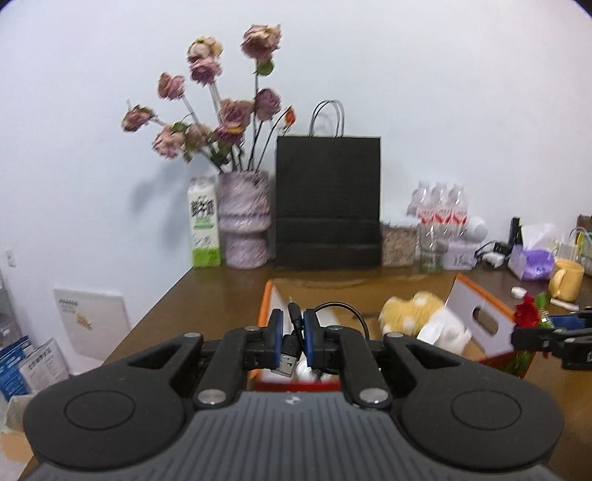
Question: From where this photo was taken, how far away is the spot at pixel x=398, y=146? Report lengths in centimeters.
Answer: ~71.4 cm

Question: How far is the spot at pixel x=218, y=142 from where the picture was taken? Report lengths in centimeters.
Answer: ~61.8 cm

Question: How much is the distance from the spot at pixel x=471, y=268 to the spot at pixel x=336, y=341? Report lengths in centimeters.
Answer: ~73.2 cm

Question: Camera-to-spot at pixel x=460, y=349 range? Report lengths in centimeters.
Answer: ~30.0 cm

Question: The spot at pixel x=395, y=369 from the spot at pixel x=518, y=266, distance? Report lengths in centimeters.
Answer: ~76.3 cm

